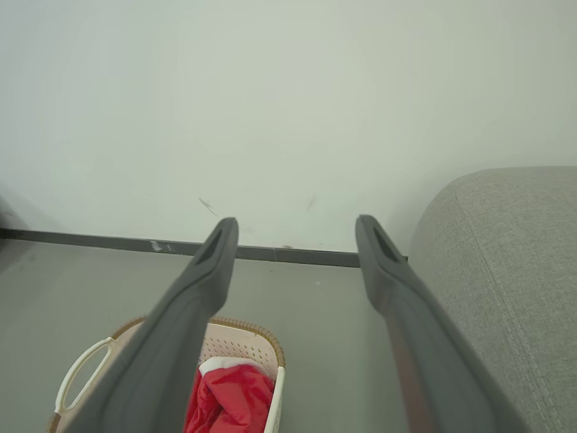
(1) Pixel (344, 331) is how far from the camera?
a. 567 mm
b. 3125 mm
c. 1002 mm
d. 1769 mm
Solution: a. 567 mm
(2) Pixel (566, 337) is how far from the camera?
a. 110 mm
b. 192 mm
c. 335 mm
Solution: b. 192 mm
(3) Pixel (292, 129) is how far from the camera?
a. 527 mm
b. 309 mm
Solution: a. 527 mm
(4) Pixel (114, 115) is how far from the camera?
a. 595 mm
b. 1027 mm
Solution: a. 595 mm
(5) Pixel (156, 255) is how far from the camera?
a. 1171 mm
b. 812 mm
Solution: b. 812 mm
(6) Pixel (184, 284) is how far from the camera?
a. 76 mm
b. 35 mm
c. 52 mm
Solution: a. 76 mm
